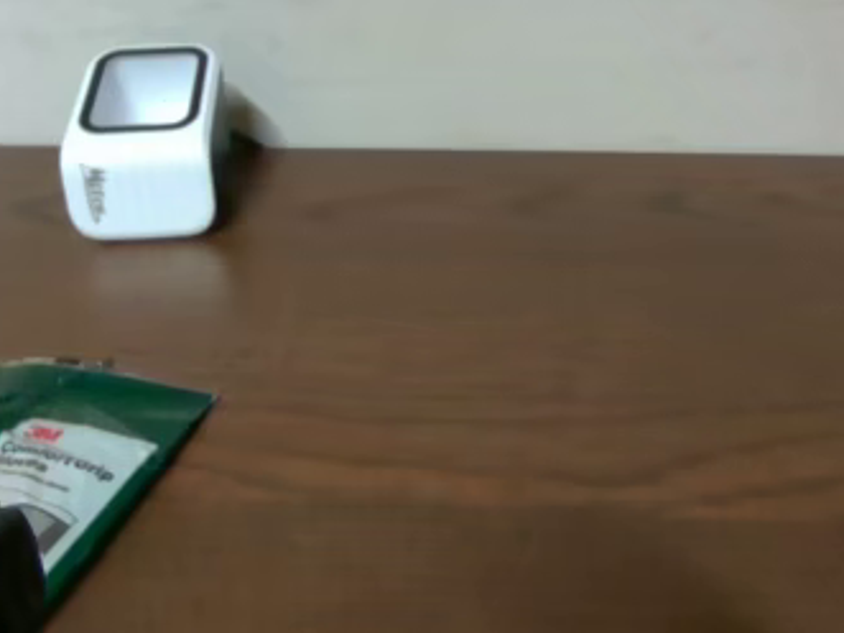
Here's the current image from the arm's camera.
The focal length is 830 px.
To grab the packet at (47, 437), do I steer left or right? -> Left.
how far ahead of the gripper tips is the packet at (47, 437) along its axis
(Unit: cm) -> About 20.1 cm.
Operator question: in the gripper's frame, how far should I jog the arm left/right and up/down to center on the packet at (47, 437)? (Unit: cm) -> 16.1 cm left, 12.7 cm down.
